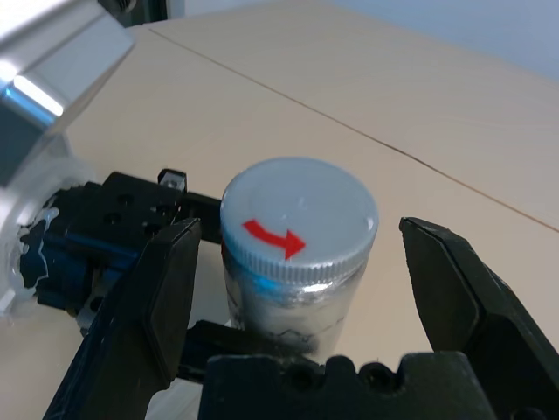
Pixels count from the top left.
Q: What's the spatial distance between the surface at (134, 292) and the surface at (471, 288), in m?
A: It's about 0.083 metres.
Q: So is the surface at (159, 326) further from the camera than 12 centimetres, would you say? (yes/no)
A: no
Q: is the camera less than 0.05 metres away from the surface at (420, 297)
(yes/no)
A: no
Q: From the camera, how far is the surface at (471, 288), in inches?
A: It's about 3.3 inches away.
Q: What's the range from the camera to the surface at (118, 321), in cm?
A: The surface at (118, 321) sits about 7.5 centimetres away.
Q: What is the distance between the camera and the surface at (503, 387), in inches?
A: Estimated at 2.9 inches.
